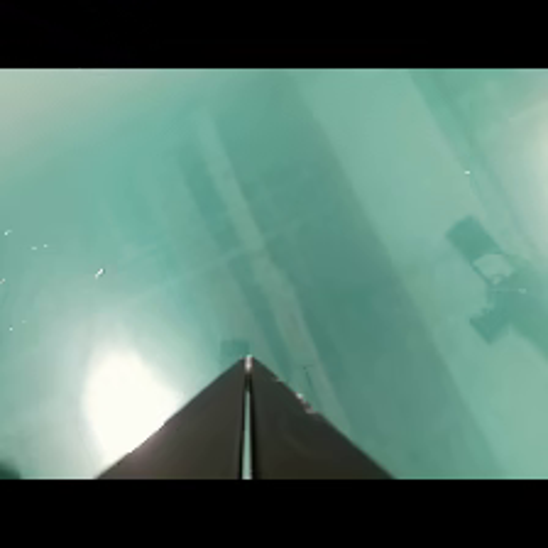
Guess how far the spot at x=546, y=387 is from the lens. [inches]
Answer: 15.2 inches from the camera.
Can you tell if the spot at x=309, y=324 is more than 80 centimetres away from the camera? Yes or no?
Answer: No
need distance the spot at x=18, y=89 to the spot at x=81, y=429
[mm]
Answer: About 275 millimetres.
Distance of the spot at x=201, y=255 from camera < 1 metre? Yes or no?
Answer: Yes
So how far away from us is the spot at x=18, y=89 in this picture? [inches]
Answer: 18.7 inches.
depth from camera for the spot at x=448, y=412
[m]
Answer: Approximately 0.391 metres.
